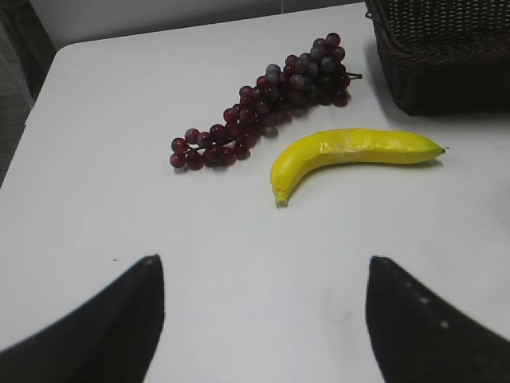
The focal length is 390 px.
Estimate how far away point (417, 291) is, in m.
0.09
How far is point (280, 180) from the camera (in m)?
0.38
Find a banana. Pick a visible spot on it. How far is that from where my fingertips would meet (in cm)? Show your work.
Where the fingertips would meet: pixel (262, 281), depth ~ 12.0 cm
Banana: pixel (327, 148), depth ~ 39.8 cm
Ahead = object depth - fingertip depth = 39.8 - 12.0 = 27.8 cm
Right of the fingertips ~ 7.1 cm
Down from the fingertips ~ -6.3 cm
Total distance = sqrt(ahead**2 + right**2 + down**2) = sqrt(27.8**2 + 7.1**2 + (-6.3)**2) = 29.4 cm
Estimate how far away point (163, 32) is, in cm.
62.3
